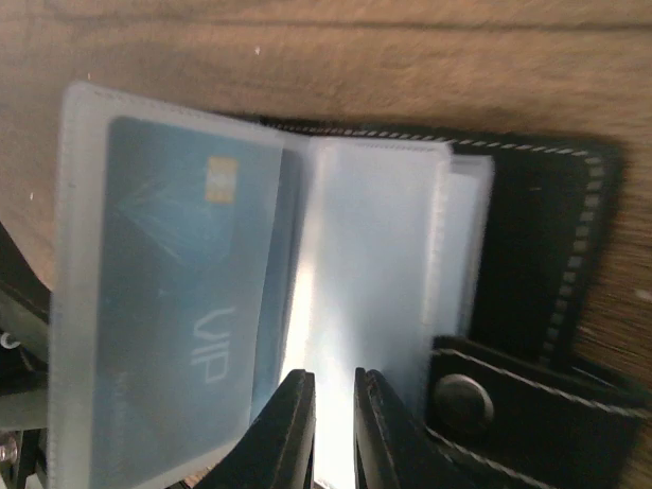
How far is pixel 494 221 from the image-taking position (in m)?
0.09

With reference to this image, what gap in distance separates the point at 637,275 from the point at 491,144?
0.04 m

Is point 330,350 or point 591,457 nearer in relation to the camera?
point 591,457

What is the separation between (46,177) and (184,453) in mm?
235

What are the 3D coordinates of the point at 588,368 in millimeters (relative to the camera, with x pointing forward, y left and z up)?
(81, -52, -25)

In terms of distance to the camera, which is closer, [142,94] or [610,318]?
[610,318]

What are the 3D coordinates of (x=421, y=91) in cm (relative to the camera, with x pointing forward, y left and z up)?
(10.4, -2.4, 3.9)

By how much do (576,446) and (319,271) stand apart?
0.220 ft

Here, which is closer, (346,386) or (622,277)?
(622,277)

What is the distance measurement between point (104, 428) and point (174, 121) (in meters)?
0.07

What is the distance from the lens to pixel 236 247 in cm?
10.5

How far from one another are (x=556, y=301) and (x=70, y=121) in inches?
3.82

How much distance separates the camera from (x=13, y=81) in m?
0.30

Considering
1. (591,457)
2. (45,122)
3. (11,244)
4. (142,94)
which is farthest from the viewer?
(45,122)

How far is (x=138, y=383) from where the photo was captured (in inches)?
3.52

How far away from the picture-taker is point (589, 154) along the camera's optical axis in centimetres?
7.9

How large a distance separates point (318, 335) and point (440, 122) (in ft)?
0.21

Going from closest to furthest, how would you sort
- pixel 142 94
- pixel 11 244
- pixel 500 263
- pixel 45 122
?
pixel 500 263 → pixel 11 244 → pixel 142 94 → pixel 45 122

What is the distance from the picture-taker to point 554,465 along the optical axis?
6.6cm

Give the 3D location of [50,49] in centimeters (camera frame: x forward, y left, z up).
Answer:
(25.9, 17.4, 12.3)

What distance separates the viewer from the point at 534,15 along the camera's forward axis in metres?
0.09

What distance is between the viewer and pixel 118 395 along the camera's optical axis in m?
0.09

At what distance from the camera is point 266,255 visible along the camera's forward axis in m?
0.11
